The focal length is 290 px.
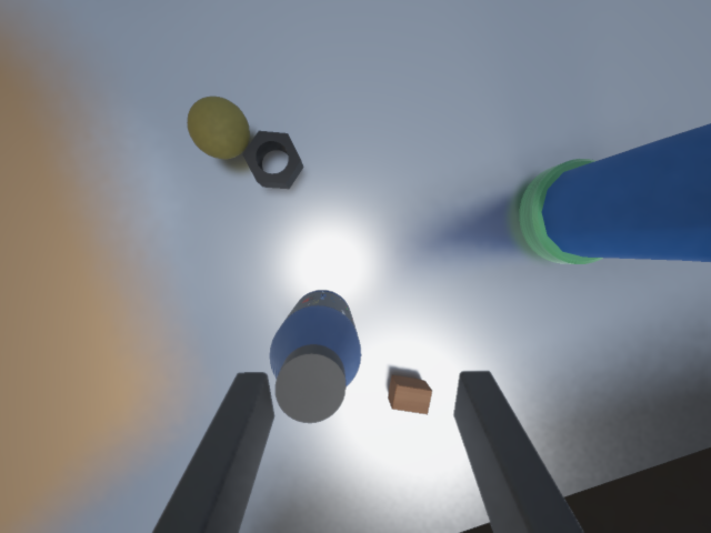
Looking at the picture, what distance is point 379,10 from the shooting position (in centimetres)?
24.6

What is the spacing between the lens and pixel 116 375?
0.801 ft

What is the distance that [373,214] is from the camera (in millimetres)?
254

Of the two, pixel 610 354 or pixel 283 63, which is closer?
pixel 283 63

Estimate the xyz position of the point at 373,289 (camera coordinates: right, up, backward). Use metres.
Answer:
(0.016, -0.020, -0.257)

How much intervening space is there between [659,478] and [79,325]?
91.7cm

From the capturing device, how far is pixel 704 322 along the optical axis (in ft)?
0.932

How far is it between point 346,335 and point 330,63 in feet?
0.740

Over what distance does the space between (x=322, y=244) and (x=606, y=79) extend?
29.5 cm

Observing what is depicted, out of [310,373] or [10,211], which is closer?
[310,373]

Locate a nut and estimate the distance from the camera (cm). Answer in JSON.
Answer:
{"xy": [263, 148], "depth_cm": 23.2}

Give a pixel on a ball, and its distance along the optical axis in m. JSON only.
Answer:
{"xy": [218, 127], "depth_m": 0.202}

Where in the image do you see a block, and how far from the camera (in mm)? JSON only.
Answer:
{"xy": [409, 394], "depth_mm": 243}

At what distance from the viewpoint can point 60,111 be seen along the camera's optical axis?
0.231 m

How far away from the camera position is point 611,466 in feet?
0.932

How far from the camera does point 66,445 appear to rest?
0.244 meters

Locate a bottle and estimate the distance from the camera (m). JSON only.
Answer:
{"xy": [314, 364], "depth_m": 0.123}

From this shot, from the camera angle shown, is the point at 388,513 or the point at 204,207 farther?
the point at 388,513

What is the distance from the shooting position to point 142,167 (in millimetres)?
238

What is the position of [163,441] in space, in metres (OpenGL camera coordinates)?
(-0.163, -0.149, -0.250)

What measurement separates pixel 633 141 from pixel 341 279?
0.296m
